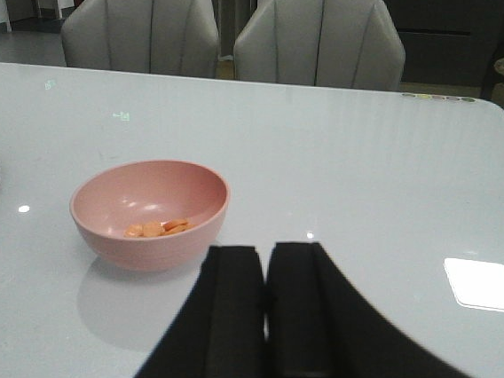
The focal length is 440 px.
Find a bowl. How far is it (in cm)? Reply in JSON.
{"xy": [149, 190], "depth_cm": 44.0}
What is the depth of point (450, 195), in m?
0.52
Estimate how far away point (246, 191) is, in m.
0.51
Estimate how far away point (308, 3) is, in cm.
130.5
